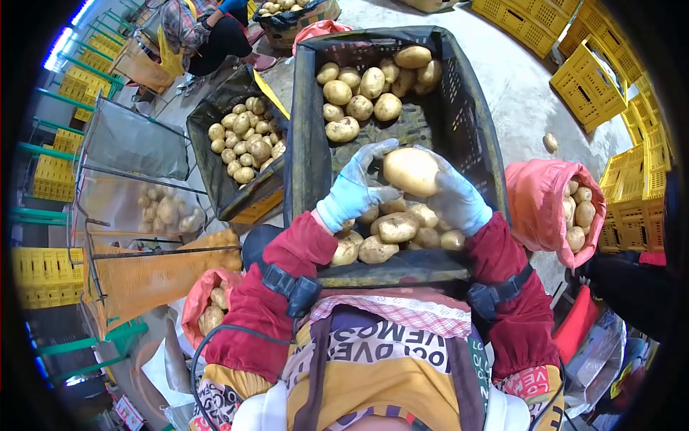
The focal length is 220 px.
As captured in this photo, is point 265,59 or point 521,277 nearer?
point 521,277

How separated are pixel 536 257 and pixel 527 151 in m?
0.47

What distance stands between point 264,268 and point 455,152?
50.8cm

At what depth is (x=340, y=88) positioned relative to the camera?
0.50m

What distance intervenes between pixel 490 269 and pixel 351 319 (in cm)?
22.6

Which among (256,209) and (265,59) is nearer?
(256,209)

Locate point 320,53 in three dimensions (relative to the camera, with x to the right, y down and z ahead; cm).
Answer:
(-6.6, -44.0, 45.0)

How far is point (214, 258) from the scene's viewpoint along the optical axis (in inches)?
32.73

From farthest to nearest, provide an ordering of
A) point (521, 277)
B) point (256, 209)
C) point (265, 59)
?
point (265, 59) > point (256, 209) > point (521, 277)

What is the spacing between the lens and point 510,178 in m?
0.55

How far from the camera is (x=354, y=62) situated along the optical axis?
0.52 m

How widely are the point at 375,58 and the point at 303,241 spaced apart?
531 mm

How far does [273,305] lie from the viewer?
0.31m

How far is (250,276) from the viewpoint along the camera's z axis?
1.056ft

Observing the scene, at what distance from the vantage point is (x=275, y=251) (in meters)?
0.32

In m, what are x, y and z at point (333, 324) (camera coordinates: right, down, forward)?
(-0.015, 0.131, 0.261)

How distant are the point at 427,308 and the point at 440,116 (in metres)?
0.50

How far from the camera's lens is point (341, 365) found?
21.4 centimetres

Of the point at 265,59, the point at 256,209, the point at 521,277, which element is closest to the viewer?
the point at 521,277

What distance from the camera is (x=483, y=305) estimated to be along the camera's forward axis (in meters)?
0.28

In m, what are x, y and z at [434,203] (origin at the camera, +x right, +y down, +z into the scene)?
(0.148, -0.031, 0.345)

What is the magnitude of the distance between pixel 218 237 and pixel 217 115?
600 millimetres
